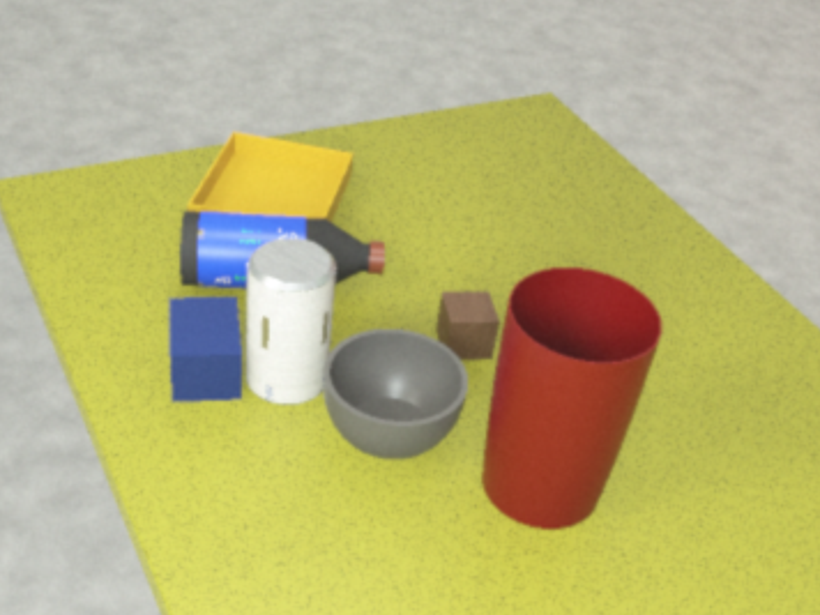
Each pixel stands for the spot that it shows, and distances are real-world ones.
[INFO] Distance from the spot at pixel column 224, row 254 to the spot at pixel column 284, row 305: 156 mm
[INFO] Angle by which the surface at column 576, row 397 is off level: 89°
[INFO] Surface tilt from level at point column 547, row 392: 89°
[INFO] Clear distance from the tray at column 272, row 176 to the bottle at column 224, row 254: 17 mm
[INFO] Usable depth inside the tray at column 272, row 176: 24 mm
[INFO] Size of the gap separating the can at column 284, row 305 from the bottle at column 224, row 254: 66 mm
